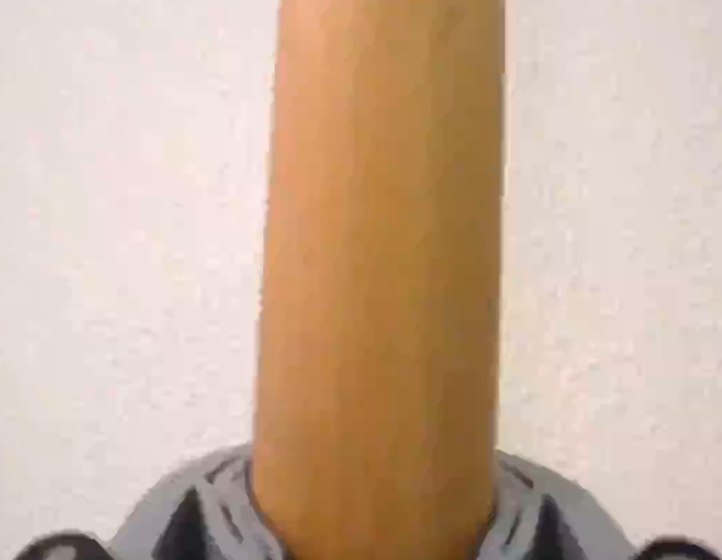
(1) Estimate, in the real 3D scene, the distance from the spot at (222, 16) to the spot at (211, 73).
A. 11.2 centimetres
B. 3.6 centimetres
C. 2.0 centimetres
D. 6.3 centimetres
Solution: B
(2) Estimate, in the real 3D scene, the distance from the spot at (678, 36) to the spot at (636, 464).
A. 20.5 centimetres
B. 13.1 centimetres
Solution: A
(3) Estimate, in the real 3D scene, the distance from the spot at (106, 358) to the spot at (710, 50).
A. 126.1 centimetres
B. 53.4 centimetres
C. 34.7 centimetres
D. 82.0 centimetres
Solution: C
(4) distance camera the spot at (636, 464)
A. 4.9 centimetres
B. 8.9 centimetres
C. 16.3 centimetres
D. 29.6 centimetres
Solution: D
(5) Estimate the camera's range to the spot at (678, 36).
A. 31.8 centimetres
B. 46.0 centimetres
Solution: A
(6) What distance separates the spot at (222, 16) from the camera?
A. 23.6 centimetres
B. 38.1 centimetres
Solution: B
